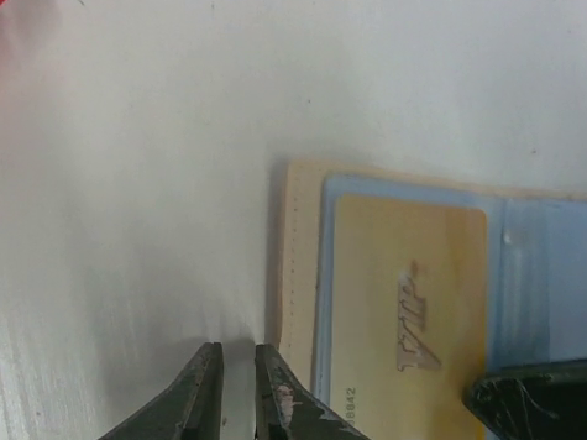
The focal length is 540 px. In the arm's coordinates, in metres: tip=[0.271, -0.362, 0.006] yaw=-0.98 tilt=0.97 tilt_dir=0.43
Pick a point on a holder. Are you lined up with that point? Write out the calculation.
Holder: pixel (297, 265)
Spot straight below the gripper: (233, 355)
Error right in the picture: about 0.019 m
Error up in the picture: about 0.027 m
Picture right, in the arm's axes = (cos(yaw), sin(yaw)) = (cos(-0.98), sin(-0.98)) = (0.557, -0.830)
Picture up, in the arm's axes = (-sin(yaw), cos(yaw)) = (0.830, 0.557)
Move = error right * picture right + error up * picture up = 0.019 * (0.557, -0.830) + 0.027 * (0.830, 0.557) = (0.033, -0.001) m
New position = tip + move = (0.271, -0.362) + (0.033, -0.001) = (0.304, -0.363) m
Distance to move = sqrt(0.033^2 + (-0.001)^2) = 0.033 m
Lined up (within 0.02 m)? 0.033 >= 0.02, so no
